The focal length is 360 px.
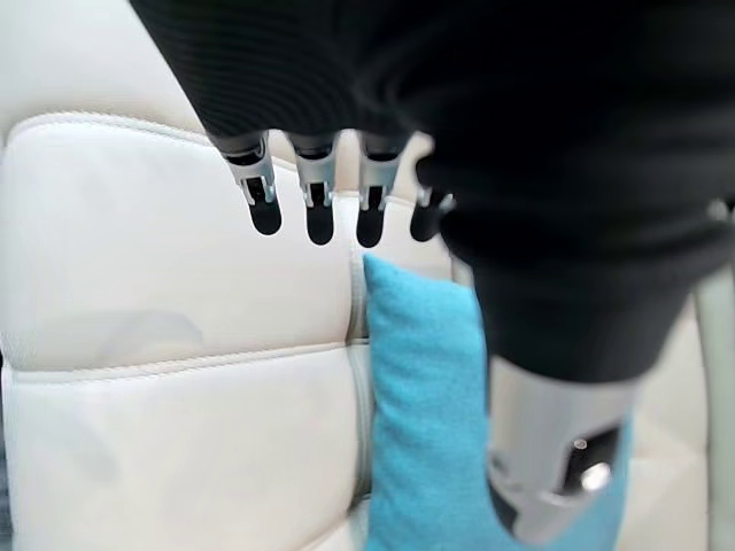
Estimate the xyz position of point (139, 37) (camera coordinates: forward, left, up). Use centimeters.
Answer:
(24.6, 16.1, 17.9)

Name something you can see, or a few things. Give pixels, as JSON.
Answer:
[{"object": "blue cushion", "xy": [431, 413]}]

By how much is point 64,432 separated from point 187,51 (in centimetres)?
27.4

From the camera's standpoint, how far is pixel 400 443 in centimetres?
35.6

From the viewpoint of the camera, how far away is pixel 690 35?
0.04 meters

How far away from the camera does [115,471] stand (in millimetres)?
240

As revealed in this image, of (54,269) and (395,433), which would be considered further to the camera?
(395,433)

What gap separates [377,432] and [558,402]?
1.054 feet

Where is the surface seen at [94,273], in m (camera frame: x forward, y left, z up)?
(0.244, 0.188, 0.016)

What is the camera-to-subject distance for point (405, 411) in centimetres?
35.8

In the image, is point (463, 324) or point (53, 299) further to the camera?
point (463, 324)

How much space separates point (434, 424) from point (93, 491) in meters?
0.27

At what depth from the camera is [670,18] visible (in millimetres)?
40

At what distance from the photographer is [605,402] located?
0.07 m

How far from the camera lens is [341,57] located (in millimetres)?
65

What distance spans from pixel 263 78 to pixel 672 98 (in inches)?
2.78

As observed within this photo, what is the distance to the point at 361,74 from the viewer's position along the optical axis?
0.07 metres

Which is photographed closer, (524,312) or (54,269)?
(524,312)
